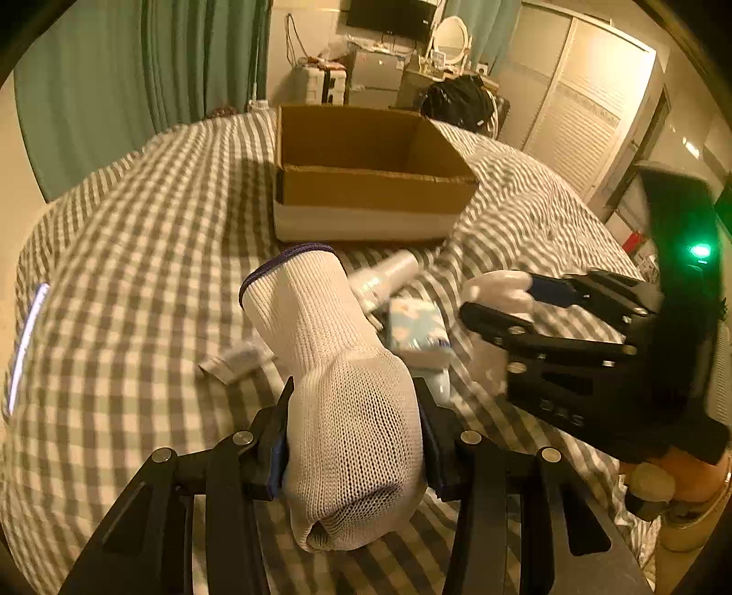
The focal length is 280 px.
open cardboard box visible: Yes.
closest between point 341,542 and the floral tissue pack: Point 341,542.
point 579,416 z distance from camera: 77 millimetres.
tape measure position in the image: No tape measure visible.
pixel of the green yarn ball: No green yarn ball in view.
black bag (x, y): 456,100
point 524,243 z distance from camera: 307 millimetres.
